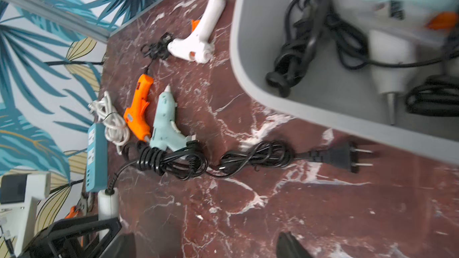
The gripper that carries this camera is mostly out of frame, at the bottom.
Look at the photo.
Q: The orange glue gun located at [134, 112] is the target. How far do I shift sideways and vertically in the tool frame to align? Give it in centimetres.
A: left: 14.8 and down: 11.5
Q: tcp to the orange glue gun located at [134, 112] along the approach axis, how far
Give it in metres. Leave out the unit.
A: 0.362
